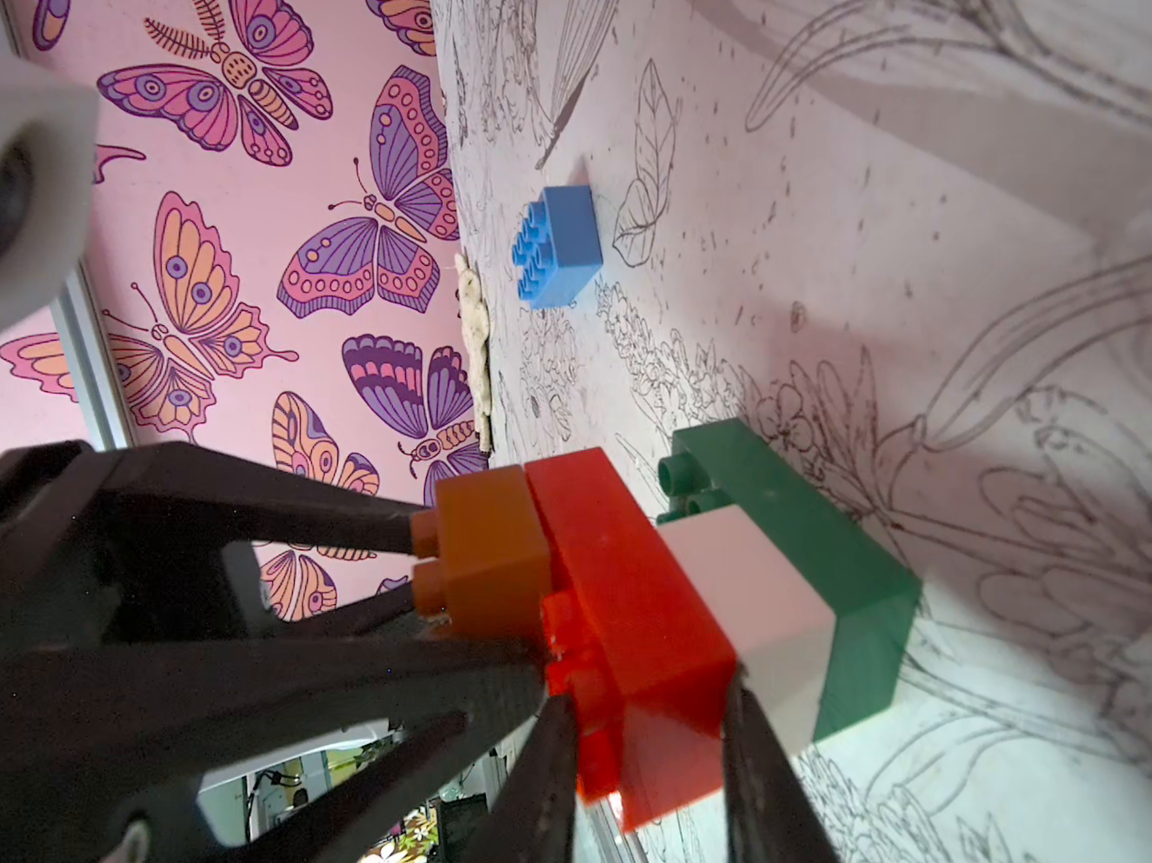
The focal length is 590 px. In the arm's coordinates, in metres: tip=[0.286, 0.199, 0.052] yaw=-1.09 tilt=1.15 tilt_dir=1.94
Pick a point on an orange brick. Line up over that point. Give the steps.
Orange brick: at (495, 557)
Going straight down, the gripper lands at: (653, 727)
Gap right in the image ≈ -0.030 m
Gap up in the image ≈ 0.016 m
Image right, in the arm's axes = (cos(yaw), sin(yaw)) = (cos(-1.09), sin(-1.09)) = (0.462, -0.887)
Image up, in the arm's axes = (-sin(yaw), cos(yaw)) = (0.887, 0.462)
Move = gap right * image right + gap up * image up = -0.030 * (0.462, -0.887) + 0.016 * (0.887, 0.462) = (0.000, 0.034) m
Goal = tip + move = (0.286, 0.199) + (0.000, 0.034) = (0.286, 0.233) m
Distance to move = sqrt(0.000^2 + 0.034^2) = 0.034 m
Already lined up (within 0.02 m)? 0.034 >= 0.02, so no
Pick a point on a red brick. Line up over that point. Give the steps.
Red brick: at (627, 595)
Going straight down, the gripper lands at: (653, 727)
Gap right in the image ≈ -0.012 m
Gap up in the image ≈ 0.015 m
Image right, in the arm's axes = (cos(yaw), sin(yaw)) = (cos(-1.09), sin(-1.09)) = (0.462, -0.887)
Image up, in the arm's axes = (-sin(yaw), cos(yaw)) = (0.887, 0.462)
Move = gap right * image right + gap up * image up = -0.012 * (0.462, -0.887) + 0.015 * (0.887, 0.462) = (0.008, 0.018) m
Goal = tip + move = (0.286, 0.199) + (0.008, 0.018) = (0.294, 0.217) m
Distance to move = sqrt(0.008^2 + 0.018^2) = 0.01970 m
Already lined up (within 0.02 m)? 0.01970 < 0.02, so yes
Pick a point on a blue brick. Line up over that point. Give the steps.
Blue brick: at (559, 242)
Going straight down, the gripper lands at: (653, 727)
Gap right in the image ≈ -0.165 m
Gap up in the image ≈ 0.050 m
Image right, in the arm's axes = (cos(yaw), sin(yaw)) = (cos(-1.09), sin(-1.09)) = (0.462, -0.887)
Image up, in the arm's axes = (-sin(yaw), cos(yaw)) = (0.887, 0.462)
Move = gap right * image right + gap up * image up = -0.165 * (0.462, -0.887) + 0.050 * (0.887, 0.462) = (-0.032, 0.169) m
Goal = tip + move = (0.286, 0.199) + (-0.032, 0.169) = (0.254, 0.368) m
Distance to move = sqrt((-0.032)^2 + 0.169^2) = 0.172 m
Already lined up (within 0.02 m)? 0.172 >= 0.02, so no
